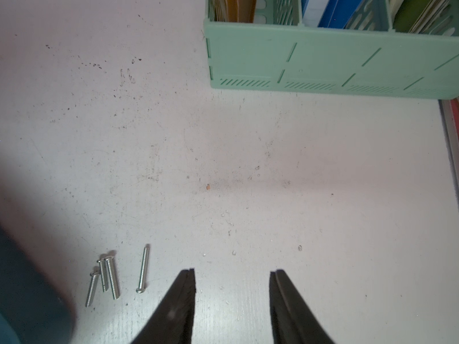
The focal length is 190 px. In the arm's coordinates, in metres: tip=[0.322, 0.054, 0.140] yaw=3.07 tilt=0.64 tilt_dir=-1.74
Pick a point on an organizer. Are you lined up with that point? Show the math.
Organizer: pixel (278, 55)
Where the gripper would land, going straight down: (229, 239)
Gap right in the image ~ 0.046 m
Gap up in the image ~ 0.175 m
Image right, in the arm's axes = (cos(yaw), sin(yaw)) = (cos(3.07), sin(3.07)) = (-0.997, 0.072)
Image up, in the arm's axes = (-sin(yaw), cos(yaw)) = (-0.072, -0.997)
Move = gap right * image right + gap up * image up = 0.046 * (-0.997, 0.072) + 0.175 * (-0.072, -0.997) = (-0.058, -0.171) m
Goal = tip + move = (0.322, 0.054) + (-0.058, -0.171) = (0.264, -0.117) m
Distance to move = sqrt((-0.058)**2 + (-0.171)**2) = 0.181 m
Lined up (within 0.02 m)? 0.181 >= 0.02, so no
